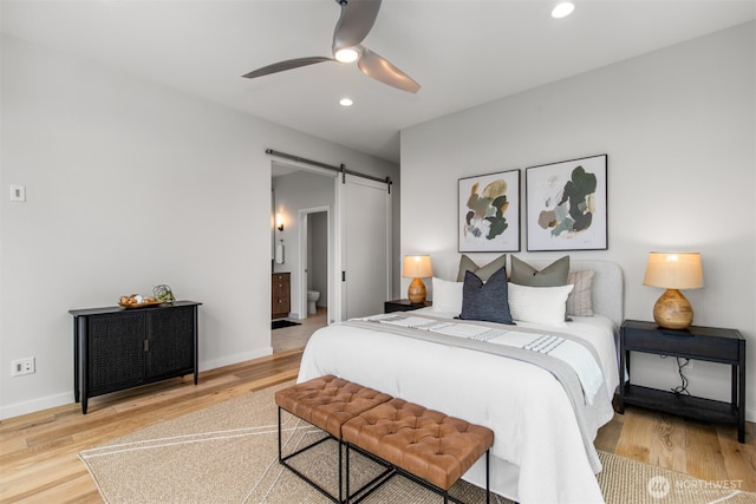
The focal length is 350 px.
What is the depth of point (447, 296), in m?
3.36
